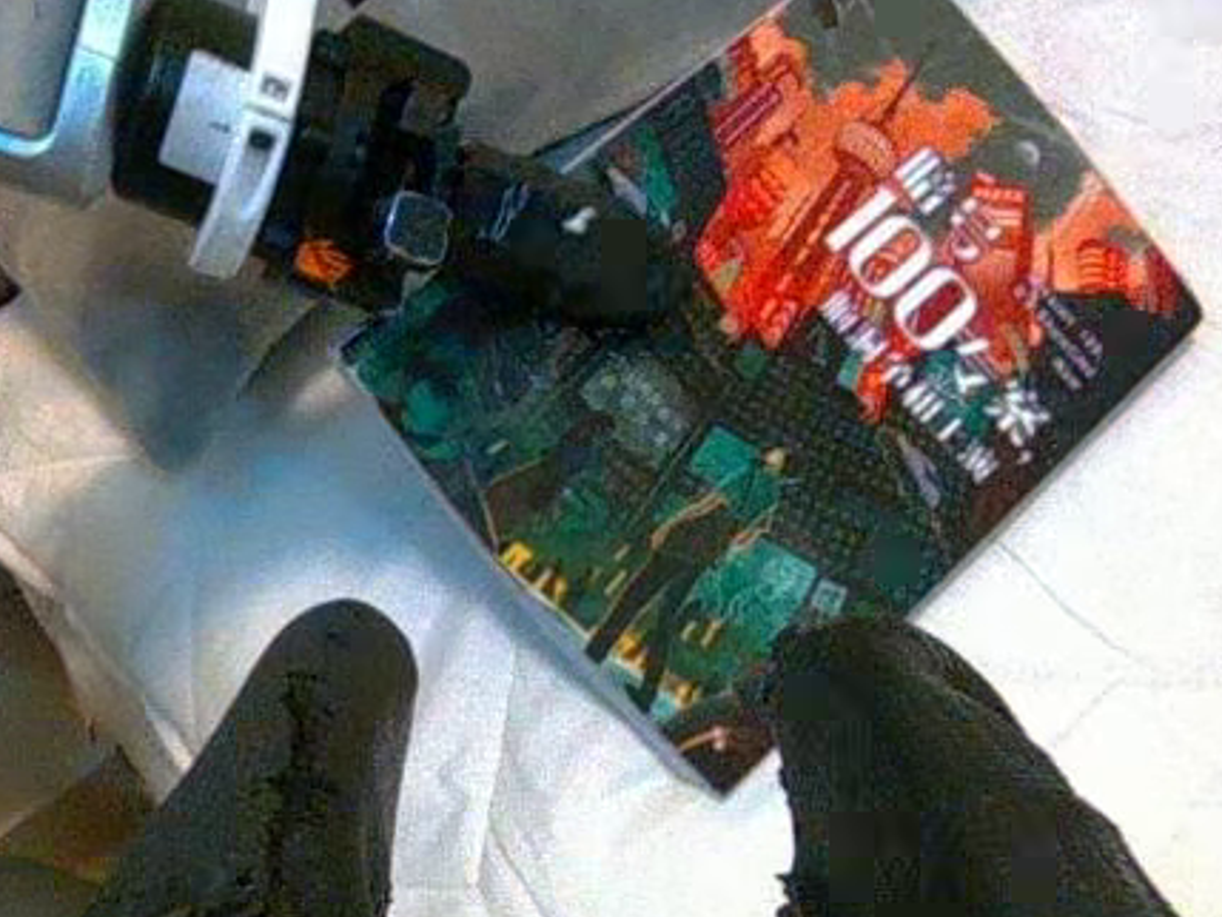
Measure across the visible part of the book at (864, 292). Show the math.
Actual size ≈ 19.0 cm
Endpoints: (516, 583), (1061, 129)
Size in pixels = √((1061 − 516)² + (583 − 129)²) = 709 px
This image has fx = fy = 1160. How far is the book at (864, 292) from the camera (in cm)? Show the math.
Depth = focal length × actual size / size in pixels = 1160 × 19.0 / 709 = 31.1 cm
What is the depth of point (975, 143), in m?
0.301
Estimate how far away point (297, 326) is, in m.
0.381
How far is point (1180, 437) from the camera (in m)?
0.296
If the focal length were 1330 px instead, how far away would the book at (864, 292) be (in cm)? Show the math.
Depth = focal length × actual size / size in pixels = 1330 × 19.0 / 709 = 35.6 cm
